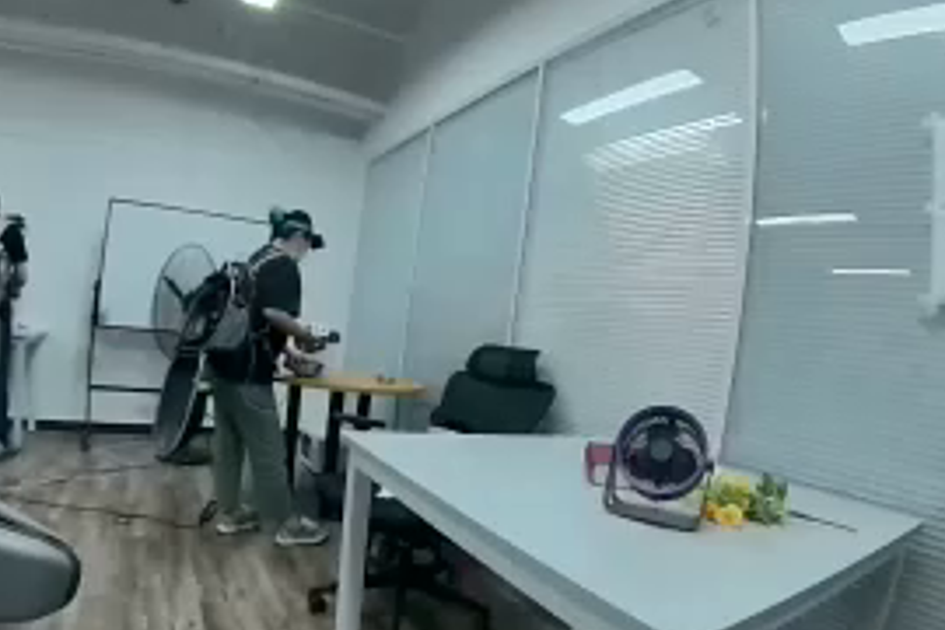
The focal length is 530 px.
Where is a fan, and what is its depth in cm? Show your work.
Pixel: (663, 463)
Endpoints: (613, 453), (705, 475)
Apparent size = √((705 - 613)² + (475 - 453)²) = 95 px
Real size ≈ 15.6 cm
Distance from the camera = focal length · real size / apparent size = 530 · 15.6 / 95 = 87.0 cm
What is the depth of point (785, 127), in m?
1.336
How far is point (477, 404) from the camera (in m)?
2.202
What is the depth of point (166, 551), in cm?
209.8
